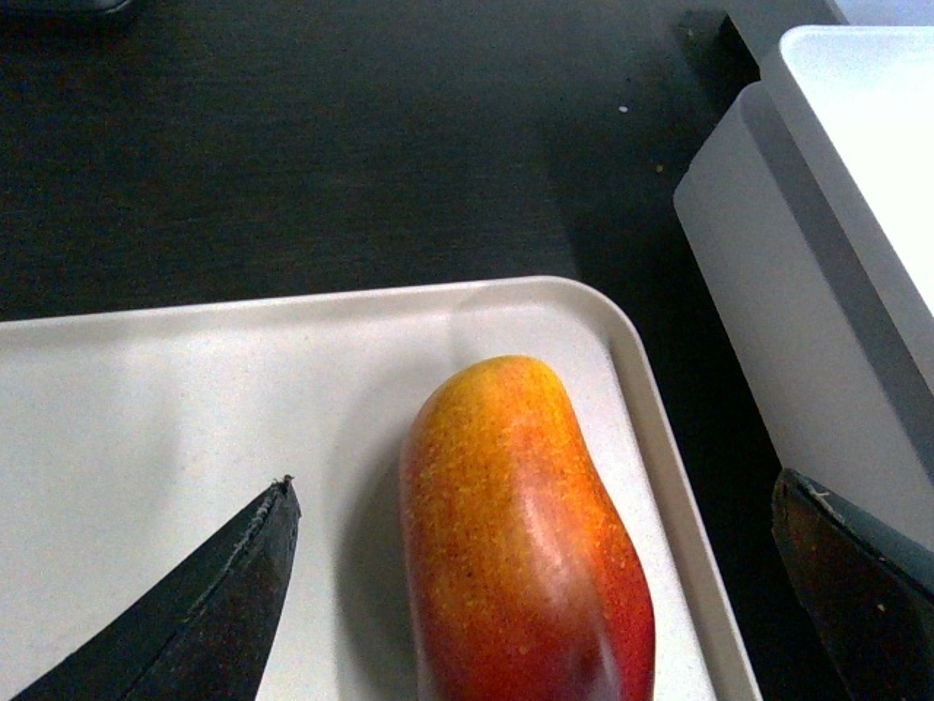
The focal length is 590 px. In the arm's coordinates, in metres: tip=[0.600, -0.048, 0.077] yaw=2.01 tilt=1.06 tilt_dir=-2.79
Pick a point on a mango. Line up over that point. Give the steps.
Mango: at (518, 533)
Where the gripper would land: (505, 538)
Error right in the image ≈ 0.003 m
Error up in the image ≈ 0.001 m
Image right, in the arm's axes = (cos(yaw), sin(yaw)) = (cos(2.01), sin(2.01)) = (-0.425, 0.905)
Image up, in the arm's axes = (-sin(yaw), cos(yaw)) = (-0.905, -0.425)
Move = error right · image right + error up · image up = 0.003 · (-0.425, 0.905) + 0.001 · (-0.905, -0.425) = (-0.002, 0.002) m
Goal = tip + move = (0.600, -0.048) + (-0.002, 0.002) = (0.598, -0.046) m
Length of the move = √((-0.002)² + 0.002²) = 0.003 m
Lined up before moving (within 0.02 m)? 0.003 < 0.02, so yes
